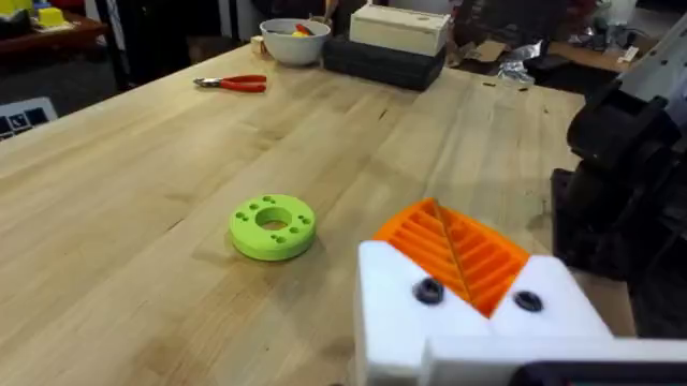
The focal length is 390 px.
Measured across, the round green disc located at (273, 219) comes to 0.085 metres.
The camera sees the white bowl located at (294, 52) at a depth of 0.800 metres.
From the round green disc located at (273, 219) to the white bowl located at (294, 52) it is 0.498 metres.
